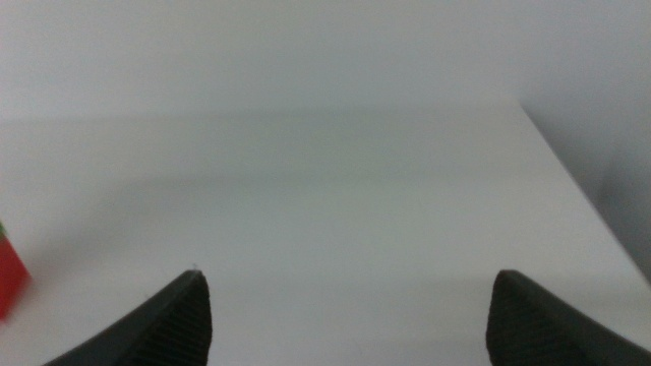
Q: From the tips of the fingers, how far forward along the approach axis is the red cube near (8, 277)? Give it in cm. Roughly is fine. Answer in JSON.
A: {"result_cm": 20}
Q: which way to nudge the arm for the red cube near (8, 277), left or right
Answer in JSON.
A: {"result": "left"}
